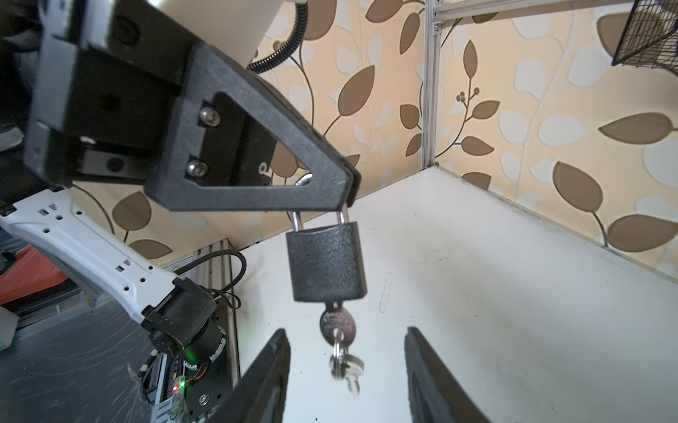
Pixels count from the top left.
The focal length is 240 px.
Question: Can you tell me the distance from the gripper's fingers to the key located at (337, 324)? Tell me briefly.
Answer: The fingertips are 0.7 cm from the key located at (337, 324).

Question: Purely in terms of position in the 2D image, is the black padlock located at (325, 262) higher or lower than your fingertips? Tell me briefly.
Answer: The black padlock located at (325, 262) is higher in the 2D image.

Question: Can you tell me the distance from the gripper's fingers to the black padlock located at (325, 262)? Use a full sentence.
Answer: The fingertips are 3.0 cm from the black padlock located at (325, 262).

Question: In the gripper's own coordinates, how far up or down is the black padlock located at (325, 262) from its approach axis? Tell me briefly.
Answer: Move 2.7 cm up.

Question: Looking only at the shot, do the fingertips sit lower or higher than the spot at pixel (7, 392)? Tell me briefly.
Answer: The fingertips are higher in the shot.

